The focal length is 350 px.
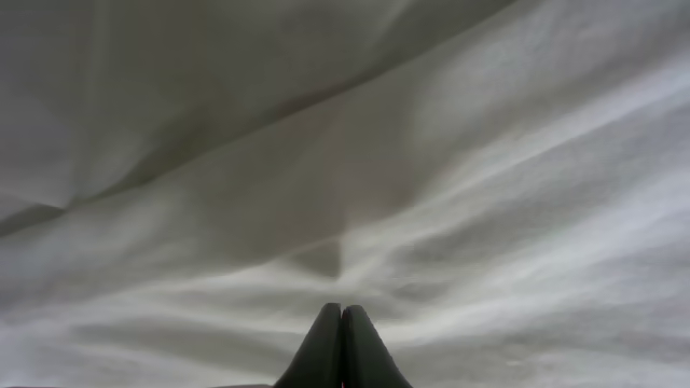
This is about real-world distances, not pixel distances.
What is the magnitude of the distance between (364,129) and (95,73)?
0.285ft

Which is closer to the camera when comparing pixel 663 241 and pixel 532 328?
pixel 663 241

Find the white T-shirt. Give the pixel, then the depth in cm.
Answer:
(432, 194), 9.9 cm

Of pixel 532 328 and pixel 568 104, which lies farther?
pixel 532 328

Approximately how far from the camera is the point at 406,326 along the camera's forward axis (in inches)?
4.96

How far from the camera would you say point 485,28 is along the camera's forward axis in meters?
0.076

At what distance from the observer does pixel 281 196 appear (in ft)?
0.368

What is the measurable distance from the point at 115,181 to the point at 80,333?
0.411 feet

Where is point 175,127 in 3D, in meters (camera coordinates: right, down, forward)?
(-0.053, -0.021, 0.110)

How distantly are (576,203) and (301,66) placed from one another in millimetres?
79

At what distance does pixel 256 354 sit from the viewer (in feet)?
0.522

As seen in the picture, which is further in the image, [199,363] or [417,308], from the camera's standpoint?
[199,363]

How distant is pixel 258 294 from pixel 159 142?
0.067 meters

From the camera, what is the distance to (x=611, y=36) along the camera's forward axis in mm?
71

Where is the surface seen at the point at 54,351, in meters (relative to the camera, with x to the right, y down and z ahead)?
(-0.180, 0.100, 0.217)

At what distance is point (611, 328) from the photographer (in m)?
0.105

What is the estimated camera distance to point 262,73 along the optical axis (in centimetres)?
9.4

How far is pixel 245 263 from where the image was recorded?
0.132 m
